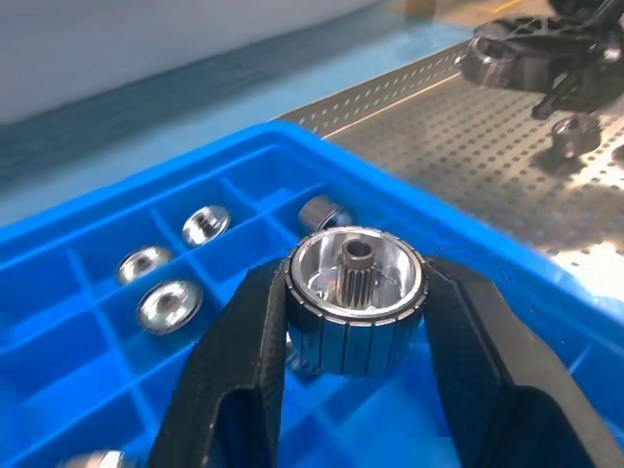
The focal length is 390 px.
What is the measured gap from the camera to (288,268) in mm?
99

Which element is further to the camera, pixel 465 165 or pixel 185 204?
pixel 465 165

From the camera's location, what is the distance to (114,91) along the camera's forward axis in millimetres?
498

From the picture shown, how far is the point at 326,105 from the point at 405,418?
0.292 meters

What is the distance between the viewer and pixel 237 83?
492 millimetres

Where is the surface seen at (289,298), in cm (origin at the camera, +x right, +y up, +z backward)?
(-0.6, -1.6, -9.4)

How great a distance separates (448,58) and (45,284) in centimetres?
47.1

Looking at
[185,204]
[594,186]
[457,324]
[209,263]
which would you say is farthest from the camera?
[594,186]

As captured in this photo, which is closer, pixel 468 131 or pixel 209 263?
pixel 209 263

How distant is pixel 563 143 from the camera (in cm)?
31.5

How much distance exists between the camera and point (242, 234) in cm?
22.6

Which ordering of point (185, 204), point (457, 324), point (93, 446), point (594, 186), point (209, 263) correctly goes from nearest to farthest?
point (457, 324), point (93, 446), point (209, 263), point (185, 204), point (594, 186)

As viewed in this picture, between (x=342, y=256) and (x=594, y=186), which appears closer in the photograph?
(x=342, y=256)

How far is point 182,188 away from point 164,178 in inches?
0.50

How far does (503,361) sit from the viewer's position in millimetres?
62

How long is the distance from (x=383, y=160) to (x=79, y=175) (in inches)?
11.11

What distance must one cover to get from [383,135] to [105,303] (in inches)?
11.37

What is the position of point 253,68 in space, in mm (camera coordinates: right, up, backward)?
(-81, 230, -529)

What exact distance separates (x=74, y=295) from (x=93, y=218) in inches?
1.87

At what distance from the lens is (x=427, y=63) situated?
1.452 ft

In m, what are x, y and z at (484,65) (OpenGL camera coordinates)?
(0.111, 0.109, -0.245)

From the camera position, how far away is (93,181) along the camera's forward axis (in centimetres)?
34.5

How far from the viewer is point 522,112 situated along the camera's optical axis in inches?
15.45
